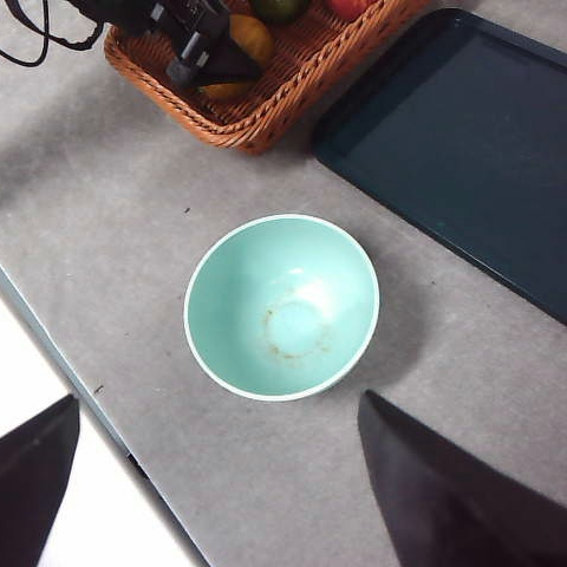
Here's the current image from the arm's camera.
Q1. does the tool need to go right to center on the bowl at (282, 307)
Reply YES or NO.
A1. YES

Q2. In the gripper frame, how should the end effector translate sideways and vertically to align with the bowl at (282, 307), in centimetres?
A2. right 4.5; down 8.1

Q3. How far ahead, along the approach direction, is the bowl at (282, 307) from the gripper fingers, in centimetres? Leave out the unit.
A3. 24.0

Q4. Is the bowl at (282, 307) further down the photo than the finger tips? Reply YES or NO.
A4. NO

